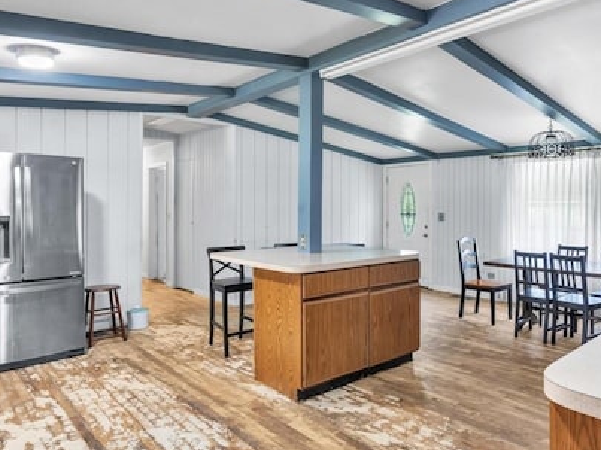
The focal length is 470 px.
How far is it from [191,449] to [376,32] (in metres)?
2.90

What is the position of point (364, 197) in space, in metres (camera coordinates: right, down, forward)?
(1.14, -0.48, 8.09)

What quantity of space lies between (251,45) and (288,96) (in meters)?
1.73

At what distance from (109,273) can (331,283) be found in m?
3.14

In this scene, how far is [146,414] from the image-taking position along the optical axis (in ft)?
10.2

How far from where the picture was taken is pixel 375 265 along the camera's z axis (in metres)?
3.55

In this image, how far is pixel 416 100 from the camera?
4796 mm

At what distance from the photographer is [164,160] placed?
8405mm

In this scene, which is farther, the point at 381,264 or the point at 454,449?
the point at 381,264

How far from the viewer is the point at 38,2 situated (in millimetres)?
2865

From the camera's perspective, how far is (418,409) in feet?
9.81

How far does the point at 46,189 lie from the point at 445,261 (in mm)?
5450

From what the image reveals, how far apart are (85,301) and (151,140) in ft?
13.7

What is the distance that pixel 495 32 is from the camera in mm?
3104

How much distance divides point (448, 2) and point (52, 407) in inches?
143

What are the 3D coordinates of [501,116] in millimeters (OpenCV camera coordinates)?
(2223, -1192, 4970)

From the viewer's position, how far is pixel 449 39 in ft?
9.54

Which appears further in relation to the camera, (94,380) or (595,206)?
(595,206)

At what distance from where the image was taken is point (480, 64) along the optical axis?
346cm

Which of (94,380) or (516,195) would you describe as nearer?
(94,380)

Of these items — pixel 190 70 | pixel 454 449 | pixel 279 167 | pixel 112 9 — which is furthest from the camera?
pixel 279 167

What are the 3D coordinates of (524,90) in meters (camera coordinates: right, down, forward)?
(1.93, -1.16, 3.87)

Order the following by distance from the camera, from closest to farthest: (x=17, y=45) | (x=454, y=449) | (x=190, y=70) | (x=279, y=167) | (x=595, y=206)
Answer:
(x=454, y=449)
(x=17, y=45)
(x=190, y=70)
(x=595, y=206)
(x=279, y=167)
